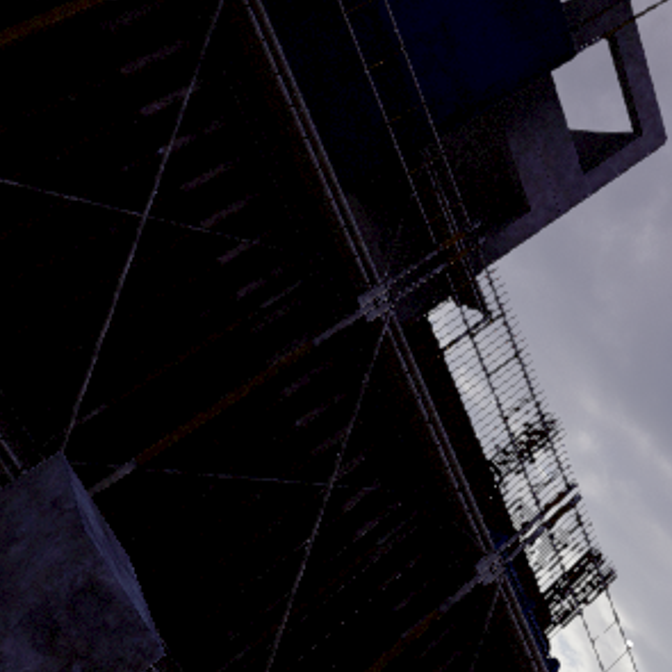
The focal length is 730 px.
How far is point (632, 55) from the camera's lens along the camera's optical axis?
17.5 metres

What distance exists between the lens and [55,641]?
2.63m

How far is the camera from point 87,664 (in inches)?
107

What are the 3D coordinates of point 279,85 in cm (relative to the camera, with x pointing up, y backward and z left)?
(248, -677, 56)

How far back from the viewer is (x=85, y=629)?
2669 millimetres

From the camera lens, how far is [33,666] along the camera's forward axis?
2617 millimetres

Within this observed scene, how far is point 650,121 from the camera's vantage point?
18360 millimetres

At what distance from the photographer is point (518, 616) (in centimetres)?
1079

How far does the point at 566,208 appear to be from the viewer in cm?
1782

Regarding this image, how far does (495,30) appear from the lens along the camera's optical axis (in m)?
13.4
